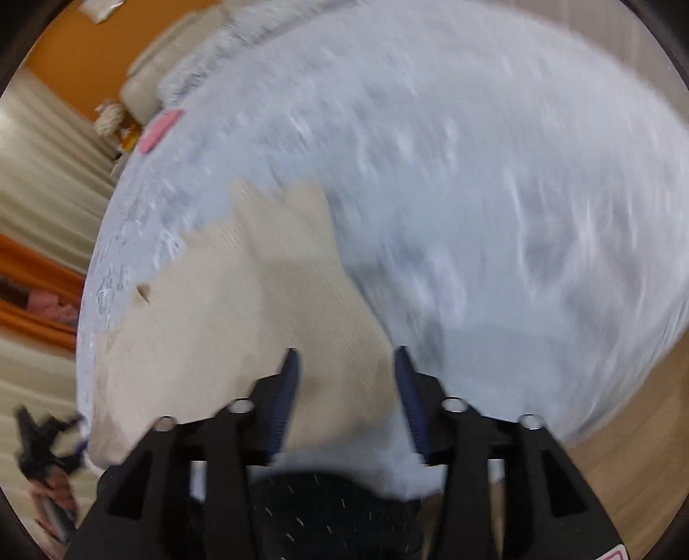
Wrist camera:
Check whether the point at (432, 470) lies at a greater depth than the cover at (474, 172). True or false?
False
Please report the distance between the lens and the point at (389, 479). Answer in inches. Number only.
6.0
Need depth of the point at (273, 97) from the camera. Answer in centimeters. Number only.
41.0
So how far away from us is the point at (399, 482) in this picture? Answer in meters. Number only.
0.150
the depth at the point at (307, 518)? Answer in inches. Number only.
6.1
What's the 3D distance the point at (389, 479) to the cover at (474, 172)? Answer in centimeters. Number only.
25.8
